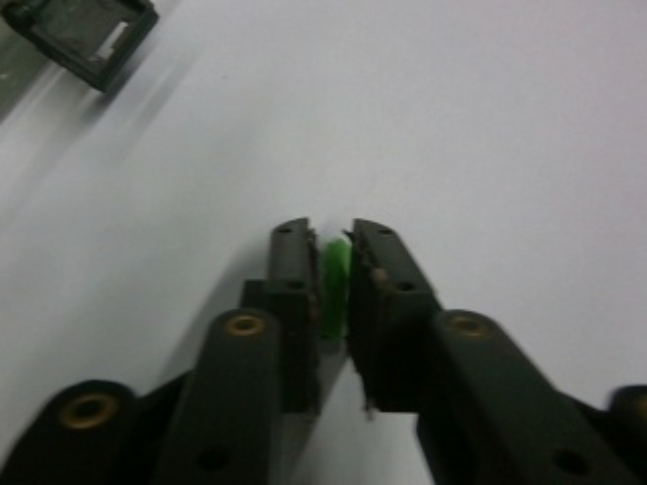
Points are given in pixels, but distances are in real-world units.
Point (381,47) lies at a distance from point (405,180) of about 0.049 metres.
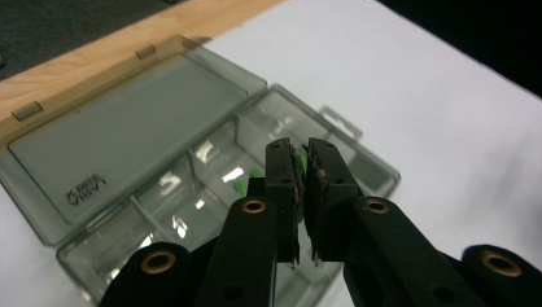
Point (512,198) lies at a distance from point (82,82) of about 0.422 metres.
